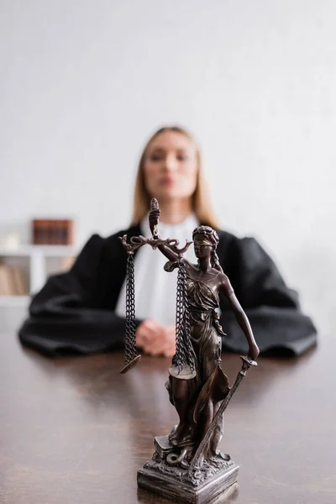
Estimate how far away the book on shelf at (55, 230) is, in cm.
353.5
